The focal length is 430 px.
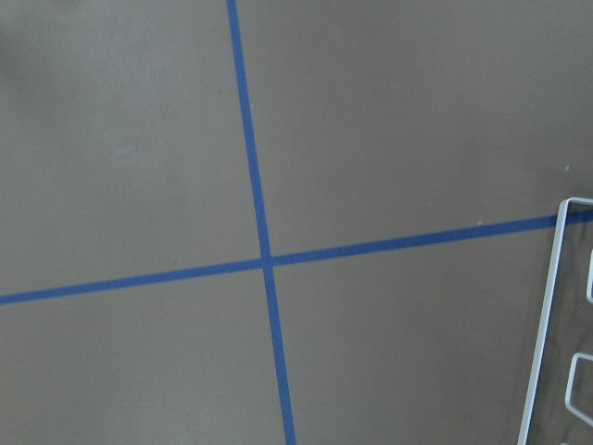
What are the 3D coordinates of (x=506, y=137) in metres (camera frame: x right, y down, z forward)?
(0.187, -0.077, 0.382)

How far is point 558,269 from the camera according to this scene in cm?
36.4

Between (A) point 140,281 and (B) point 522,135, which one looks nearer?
(B) point 522,135

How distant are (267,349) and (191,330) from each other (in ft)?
0.27

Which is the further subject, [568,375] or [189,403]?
[189,403]

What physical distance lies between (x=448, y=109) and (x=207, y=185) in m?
0.25

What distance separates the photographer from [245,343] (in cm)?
42.5

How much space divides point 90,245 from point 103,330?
9.3 cm

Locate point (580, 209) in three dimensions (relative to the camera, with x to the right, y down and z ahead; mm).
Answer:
(241, -13, 363)

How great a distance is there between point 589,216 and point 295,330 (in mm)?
277

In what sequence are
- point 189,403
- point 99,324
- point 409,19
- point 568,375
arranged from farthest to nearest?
point 99,324
point 189,403
point 409,19
point 568,375

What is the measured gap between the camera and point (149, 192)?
457 mm

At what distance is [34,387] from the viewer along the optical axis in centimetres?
47.5

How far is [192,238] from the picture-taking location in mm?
443

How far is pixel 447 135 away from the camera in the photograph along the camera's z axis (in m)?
0.39

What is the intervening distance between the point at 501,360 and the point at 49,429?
47.1 centimetres

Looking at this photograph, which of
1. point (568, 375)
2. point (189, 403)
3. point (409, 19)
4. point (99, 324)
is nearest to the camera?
point (568, 375)

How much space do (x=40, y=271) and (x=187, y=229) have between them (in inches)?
7.29

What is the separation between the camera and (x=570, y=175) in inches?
14.52

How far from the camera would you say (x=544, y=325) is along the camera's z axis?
1.187ft

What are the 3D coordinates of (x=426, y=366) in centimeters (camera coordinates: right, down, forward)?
(11.6, 12.7, 38.5)

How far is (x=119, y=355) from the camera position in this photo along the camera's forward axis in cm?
45.4

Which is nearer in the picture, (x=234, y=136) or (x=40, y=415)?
(x=234, y=136)
